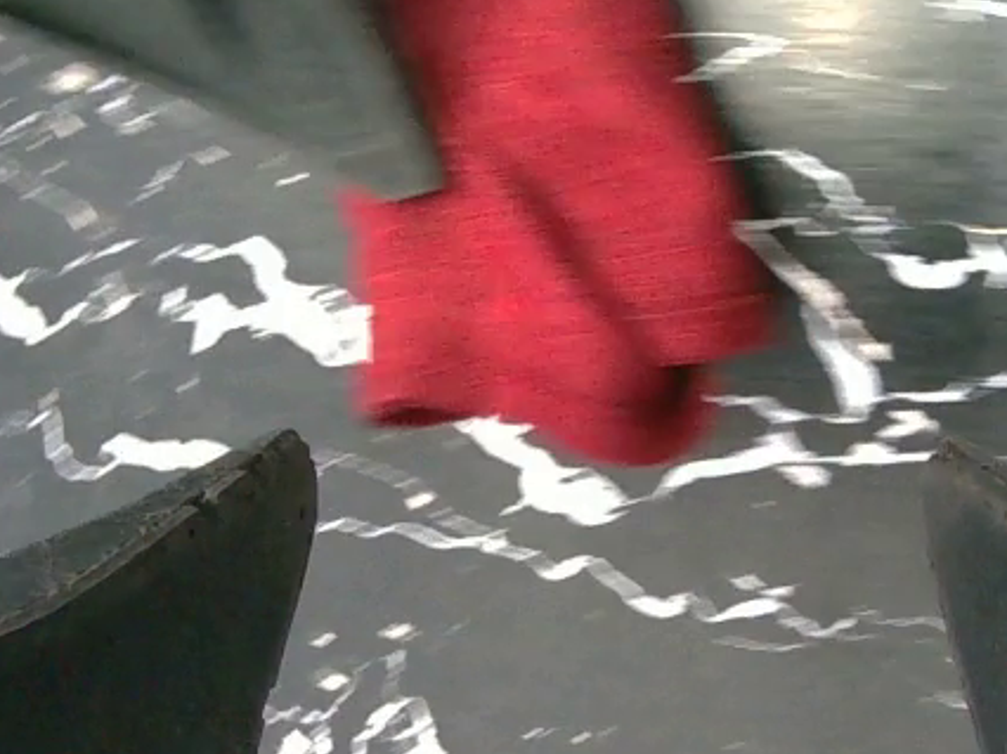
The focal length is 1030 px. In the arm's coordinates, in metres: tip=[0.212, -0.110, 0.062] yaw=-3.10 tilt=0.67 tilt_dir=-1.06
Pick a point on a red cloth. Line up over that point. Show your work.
Red cloth: pixel (563, 275)
Spot straight below the gripper: (662, 402)
Error right in the image ≈ -0.018 m
Error up in the image ≈ 0.021 m
Image right, in the arm's axes = (cos(yaw), sin(yaw)) = (cos(-3.10), sin(-3.10)) = (-0.999, -0.042)
Image up, in the arm's axes = (-sin(yaw), cos(yaw)) = (0.042, -0.999)
Move = error right × image right + error up × image up = -0.018 × (-0.999, -0.042) + 0.021 × (0.042, -0.999) = (0.019, -0.020) m
Goal = tip + move = (0.212, -0.110) + (0.019, -0.020) = (0.231, -0.130) m
Distance to move = √(0.019² + (-0.020)²) = 0.028 m
Lined up before moving (within 0.02 m)? 0.028 ≥ 0.02, so no
